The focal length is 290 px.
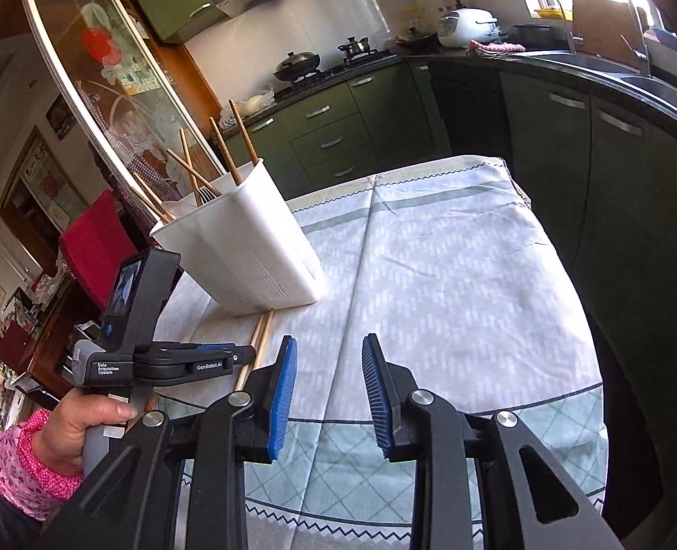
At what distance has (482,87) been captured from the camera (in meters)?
0.792

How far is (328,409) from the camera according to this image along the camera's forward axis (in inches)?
8.79

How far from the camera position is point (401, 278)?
0.291 m

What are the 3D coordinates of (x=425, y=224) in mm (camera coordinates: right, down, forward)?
(106, -62, 333)

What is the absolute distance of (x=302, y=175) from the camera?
175.5 cm

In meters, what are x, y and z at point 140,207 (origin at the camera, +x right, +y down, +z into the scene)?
(-0.692, -0.239, 0.809)

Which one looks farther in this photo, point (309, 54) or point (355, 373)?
point (309, 54)

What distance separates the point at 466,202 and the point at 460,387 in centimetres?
23.5

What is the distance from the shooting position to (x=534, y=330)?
193 millimetres

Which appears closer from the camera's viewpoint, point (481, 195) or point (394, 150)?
point (481, 195)

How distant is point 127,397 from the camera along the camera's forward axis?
0.472 feet

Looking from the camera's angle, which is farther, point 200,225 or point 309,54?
point 309,54

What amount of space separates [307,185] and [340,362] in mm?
1712

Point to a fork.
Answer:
(205, 195)

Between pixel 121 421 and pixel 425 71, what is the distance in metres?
1.688

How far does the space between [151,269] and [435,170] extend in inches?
15.93

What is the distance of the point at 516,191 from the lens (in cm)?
31.1

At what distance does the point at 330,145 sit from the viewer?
64.63 inches
